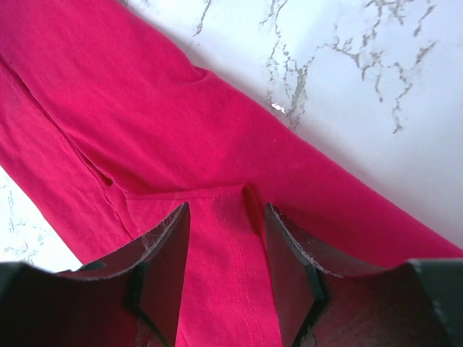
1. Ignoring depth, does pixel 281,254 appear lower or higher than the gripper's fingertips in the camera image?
lower
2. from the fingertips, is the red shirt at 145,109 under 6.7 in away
yes
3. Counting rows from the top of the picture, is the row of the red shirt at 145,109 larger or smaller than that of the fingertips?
smaller
